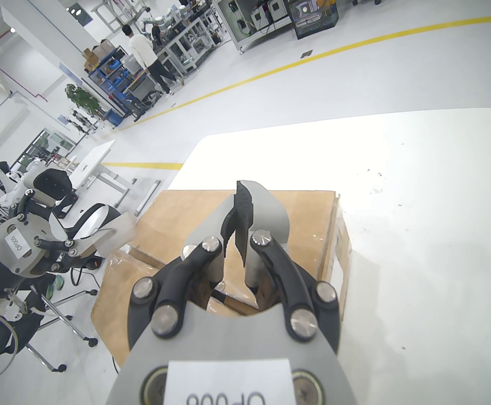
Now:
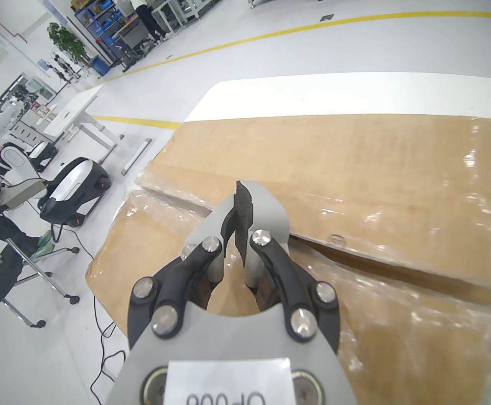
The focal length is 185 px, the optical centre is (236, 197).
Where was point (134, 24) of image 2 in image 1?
[141, 79]
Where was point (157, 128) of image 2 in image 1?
[165, 170]
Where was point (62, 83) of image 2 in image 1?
[81, 134]
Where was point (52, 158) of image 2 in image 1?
[73, 205]
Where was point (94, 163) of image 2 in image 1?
[110, 207]
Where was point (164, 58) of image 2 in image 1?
[169, 106]
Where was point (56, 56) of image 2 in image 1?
[75, 111]
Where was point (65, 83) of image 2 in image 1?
[83, 134]
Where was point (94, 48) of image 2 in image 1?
[108, 103]
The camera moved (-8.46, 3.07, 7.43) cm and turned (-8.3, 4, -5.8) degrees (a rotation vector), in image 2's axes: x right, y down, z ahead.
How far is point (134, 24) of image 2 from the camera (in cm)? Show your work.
Match in image 1: (141, 79)
Lens distortion: too large to triangulate
Estimated depth ≈ 393.9 cm
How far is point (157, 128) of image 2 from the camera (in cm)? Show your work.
Match in image 1: (165, 170)
Lens distortion: small
Without the rotation = (165, 170) rotated by (8.3, -4, 5.8) degrees = (152, 132)
Parallax in x = 152 − 157 = -5 px, too small to triangulate
Estimated depth ≈ 203.0 cm
